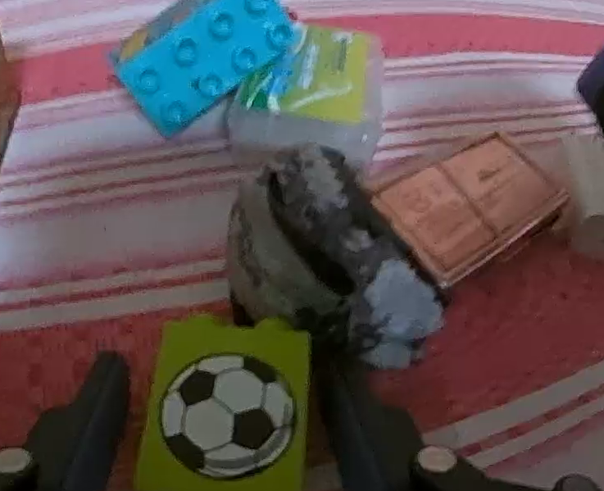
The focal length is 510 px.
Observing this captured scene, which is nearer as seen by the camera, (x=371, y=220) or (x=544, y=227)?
(x=371, y=220)

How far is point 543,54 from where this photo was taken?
274 mm

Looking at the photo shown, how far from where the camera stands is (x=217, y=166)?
0.182m

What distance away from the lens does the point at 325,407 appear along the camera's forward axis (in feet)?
0.364

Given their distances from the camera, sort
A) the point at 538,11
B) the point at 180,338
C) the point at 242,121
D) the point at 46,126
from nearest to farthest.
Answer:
the point at 180,338 < the point at 242,121 < the point at 46,126 < the point at 538,11

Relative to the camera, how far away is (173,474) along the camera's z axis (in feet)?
0.282

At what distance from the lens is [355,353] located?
0.124 m

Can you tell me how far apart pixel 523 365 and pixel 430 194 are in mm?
62

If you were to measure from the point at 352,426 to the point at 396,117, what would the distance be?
0.154 meters

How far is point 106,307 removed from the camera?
0.141m

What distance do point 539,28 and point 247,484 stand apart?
0.341 metres

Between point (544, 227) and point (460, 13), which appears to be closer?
point (544, 227)

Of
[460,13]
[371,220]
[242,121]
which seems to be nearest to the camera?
[371,220]

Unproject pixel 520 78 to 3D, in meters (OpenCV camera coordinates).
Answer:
(0.124, -0.090, 0.249)

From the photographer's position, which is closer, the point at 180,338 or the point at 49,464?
the point at 49,464

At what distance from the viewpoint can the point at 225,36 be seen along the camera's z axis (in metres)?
0.164

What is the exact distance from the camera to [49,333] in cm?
13.3

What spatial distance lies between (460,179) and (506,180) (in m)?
0.019

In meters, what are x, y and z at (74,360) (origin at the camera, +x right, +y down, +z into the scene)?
(-0.064, 0.033, 0.129)

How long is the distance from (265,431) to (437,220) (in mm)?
89

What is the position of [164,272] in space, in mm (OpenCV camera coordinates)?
(-43, 9, 151)

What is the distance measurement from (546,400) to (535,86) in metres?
0.180

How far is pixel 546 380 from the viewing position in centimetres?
14.0
